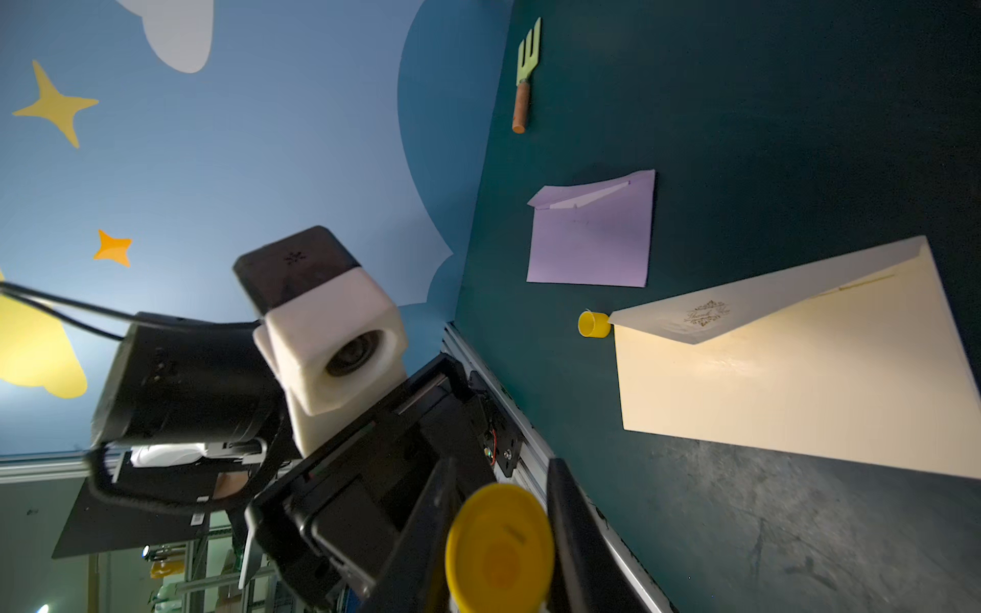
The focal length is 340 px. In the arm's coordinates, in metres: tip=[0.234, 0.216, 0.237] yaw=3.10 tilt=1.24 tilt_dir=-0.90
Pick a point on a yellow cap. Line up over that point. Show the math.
Yellow cap: pixel (498, 543)
Going straight down, the gripper lands at: (860, 452)
Offset right in the image ≈ 0.017 m, ignoring height (the point only appears left of the landing spot because of the viewpoint)
Offset up in the image ≈ -0.007 m
Image right, in the arm's axes = (cos(yaw), sin(yaw)) = (cos(3.10), sin(3.10)) = (-0.999, 0.042)
Image up, in the arm's axes = (-sin(yaw), cos(yaw)) = (-0.042, -0.999)
Move = offset right × image right + offset up × image up = 0.017 × (-0.999, 0.042) + (-0.007) × (-0.042, -0.999) = (-0.017, 0.008) m
Goal = tip + move = (0.234, 0.216) + (-0.017, 0.008) = (0.217, 0.224) m
Length of the move = √((-0.017)² + 0.008²) = 0.019 m
Lined up before moving (within 0.02 m)? 0.019 < 0.02, so yes
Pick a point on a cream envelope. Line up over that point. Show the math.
Cream envelope: pixel (812, 358)
Going straight down, the gripper lands at: (860, 452)
Offset right in the image ≈ -0.009 m
Offset up in the image ≈ 0.050 m
Image right, in the arm's axes = (cos(yaw), sin(yaw)) = (cos(3.10), sin(3.10)) = (-0.999, 0.042)
Image up, in the arm's axes = (-sin(yaw), cos(yaw)) = (-0.042, -0.999)
Move = offset right × image right + offset up × image up = -0.009 × (-0.999, 0.042) + 0.050 × (-0.042, -0.999) = (0.007, -0.050) m
Goal = tip + move = (0.234, 0.216) + (0.007, -0.050) = (0.241, 0.166) m
Length of the move = √(0.007² + (-0.050)²) = 0.050 m
Lined up before moving (within 0.02 m)? 0.050 ≥ 0.02, so no
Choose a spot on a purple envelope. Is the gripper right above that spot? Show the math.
Purple envelope: pixel (590, 231)
Going straight down, the gripper lands at: (860, 452)
Offset right in the image ≈ -0.182 m
Offset up in the image ≈ 0.214 m
Image right, in the arm's axes = (cos(yaw), sin(yaw)) = (cos(3.10), sin(3.10)) = (-0.999, 0.042)
Image up, in the arm's axes = (-sin(yaw), cos(yaw)) = (-0.042, -0.999)
Move = offset right × image right + offset up × image up = -0.182 × (-0.999, 0.042) + 0.214 × (-0.042, -0.999) = (0.173, -0.221) m
Goal = tip + move = (0.234, 0.216) + (0.173, -0.221) = (0.407, -0.005) m
Length of the move = √(0.173² + (-0.221)²) = 0.281 m
Lined up (within 0.02 m)? 0.281 ≥ 0.02, so no
